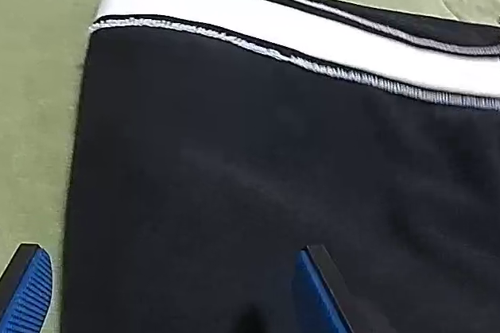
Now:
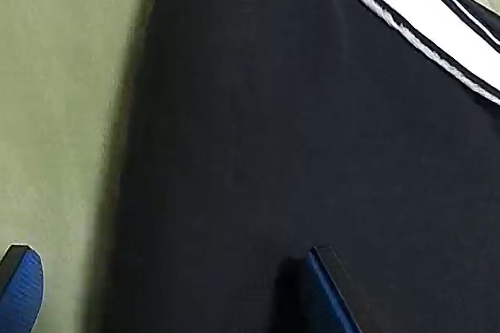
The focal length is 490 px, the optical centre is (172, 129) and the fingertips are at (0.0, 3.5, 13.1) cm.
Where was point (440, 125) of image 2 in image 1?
[374, 133]
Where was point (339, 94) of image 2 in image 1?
[255, 133]
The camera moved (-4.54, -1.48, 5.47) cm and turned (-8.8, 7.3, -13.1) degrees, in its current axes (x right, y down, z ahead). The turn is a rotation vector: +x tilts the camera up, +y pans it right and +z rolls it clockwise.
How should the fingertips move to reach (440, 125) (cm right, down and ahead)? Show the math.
Same point in image 1: (374, 133)
Lens distortion: too large to triangulate
Depth by eye: about 18.0 cm
Right of the camera: about 11.0 cm
Down from the camera: about -0.2 cm
From the fingertips = (right, down, depth) - fingertips = (11.0, -0.2, 18.0) - (0.0, 3.5, 13.1) = (11.0, -3.7, 4.9) cm
Would closing now pinch that exact spot? no
